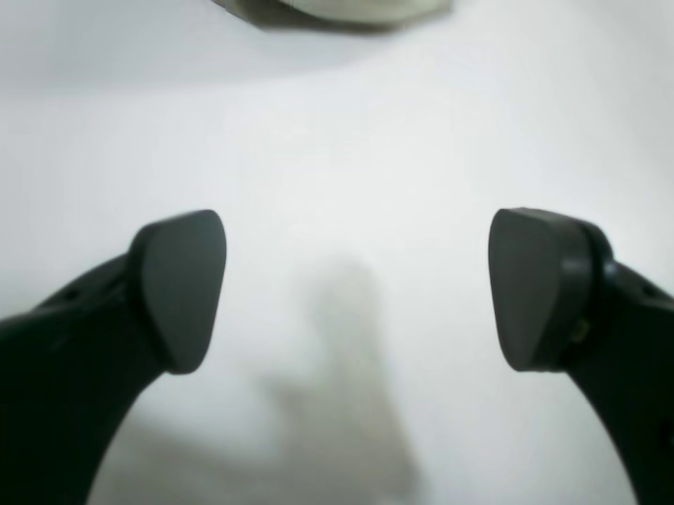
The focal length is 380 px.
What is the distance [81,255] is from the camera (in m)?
0.18

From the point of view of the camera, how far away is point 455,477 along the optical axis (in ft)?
0.48

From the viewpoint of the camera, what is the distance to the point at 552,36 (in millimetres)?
236

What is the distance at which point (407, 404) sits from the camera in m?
0.16

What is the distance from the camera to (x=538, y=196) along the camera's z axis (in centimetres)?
19.3

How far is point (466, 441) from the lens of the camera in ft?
0.50

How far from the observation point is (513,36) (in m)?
0.24

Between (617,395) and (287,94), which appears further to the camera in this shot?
(287,94)

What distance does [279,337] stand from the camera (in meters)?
0.17

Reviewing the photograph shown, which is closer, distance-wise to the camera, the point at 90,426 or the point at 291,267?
the point at 90,426

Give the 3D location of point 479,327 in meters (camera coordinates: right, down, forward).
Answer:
(0.065, 0.034, 0.168)

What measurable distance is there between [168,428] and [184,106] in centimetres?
16.4

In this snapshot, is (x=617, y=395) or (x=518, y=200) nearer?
(x=617, y=395)

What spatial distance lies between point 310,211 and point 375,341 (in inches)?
2.81

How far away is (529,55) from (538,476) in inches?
9.23

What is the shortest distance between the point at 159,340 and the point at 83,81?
213mm

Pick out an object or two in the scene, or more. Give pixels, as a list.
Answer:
- shirt [339,10]

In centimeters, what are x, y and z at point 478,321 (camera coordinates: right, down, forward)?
(6.5, 3.2, 17.0)
